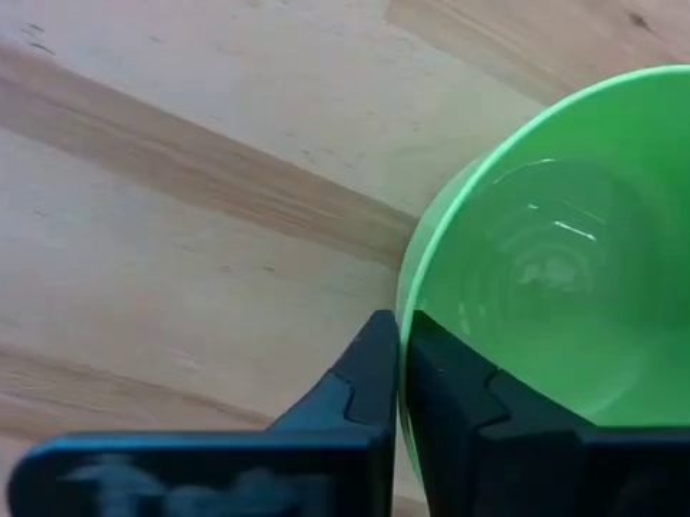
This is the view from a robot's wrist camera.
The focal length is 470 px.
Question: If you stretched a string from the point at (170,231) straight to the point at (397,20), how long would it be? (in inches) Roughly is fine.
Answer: Roughly 3 in.

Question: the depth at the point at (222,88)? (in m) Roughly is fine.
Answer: The point at (222,88) sits about 0.12 m away.

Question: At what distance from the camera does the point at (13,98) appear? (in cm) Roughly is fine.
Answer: About 11 cm.

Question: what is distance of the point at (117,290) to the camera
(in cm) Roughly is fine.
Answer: Estimated at 13 cm.

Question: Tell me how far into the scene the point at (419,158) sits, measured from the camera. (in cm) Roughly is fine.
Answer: It's about 13 cm away.

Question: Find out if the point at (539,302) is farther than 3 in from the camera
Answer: Yes.

